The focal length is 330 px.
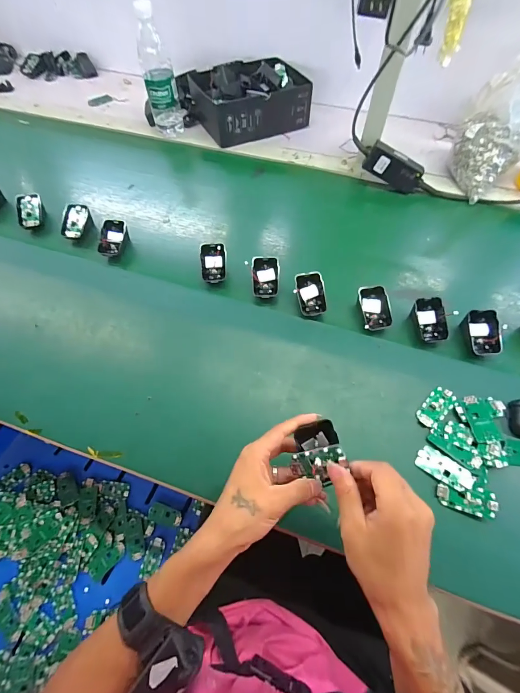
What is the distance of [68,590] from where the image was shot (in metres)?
0.556

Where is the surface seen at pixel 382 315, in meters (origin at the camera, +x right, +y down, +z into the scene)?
(0.193, -0.050, 0.518)

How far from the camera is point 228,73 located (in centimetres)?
74.6

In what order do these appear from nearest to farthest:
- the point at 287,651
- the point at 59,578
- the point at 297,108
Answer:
the point at 287,651 < the point at 59,578 < the point at 297,108

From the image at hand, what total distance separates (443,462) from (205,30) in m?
1.180

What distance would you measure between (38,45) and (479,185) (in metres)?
1.344

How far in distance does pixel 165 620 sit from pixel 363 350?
1.299 ft

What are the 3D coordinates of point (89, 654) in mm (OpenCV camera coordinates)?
(-154, 277, 296)

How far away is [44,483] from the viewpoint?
631 millimetres

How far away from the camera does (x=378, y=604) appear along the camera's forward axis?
27.0cm

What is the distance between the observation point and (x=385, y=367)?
1.593 ft

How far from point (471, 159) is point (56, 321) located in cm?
83.0

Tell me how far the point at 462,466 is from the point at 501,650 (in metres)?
0.850

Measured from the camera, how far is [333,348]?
0.500m

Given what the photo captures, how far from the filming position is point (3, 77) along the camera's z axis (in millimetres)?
968

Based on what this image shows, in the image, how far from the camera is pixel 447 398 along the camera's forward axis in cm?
46.1

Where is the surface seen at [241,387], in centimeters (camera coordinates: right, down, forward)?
(-2.8, 6.3, 50.4)

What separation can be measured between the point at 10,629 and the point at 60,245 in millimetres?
657

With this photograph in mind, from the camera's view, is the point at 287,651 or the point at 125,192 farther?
the point at 125,192

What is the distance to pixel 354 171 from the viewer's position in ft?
2.374

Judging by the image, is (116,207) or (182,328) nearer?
(182,328)

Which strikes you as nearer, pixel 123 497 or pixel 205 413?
pixel 205 413

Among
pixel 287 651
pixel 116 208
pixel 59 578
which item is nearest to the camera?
pixel 287 651
